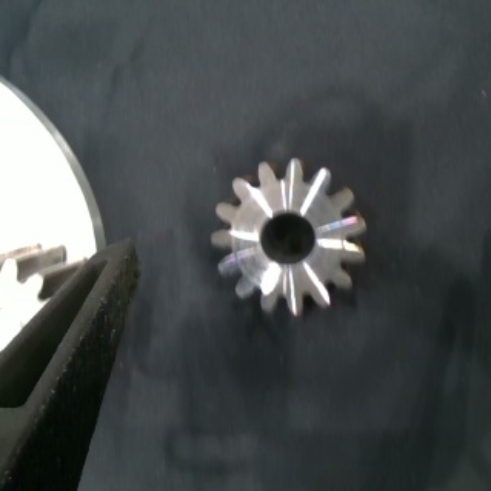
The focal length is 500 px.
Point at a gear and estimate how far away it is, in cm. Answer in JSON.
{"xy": [290, 233], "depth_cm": 14.0}
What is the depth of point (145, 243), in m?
0.165
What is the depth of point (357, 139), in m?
0.152
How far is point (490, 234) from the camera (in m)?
0.155
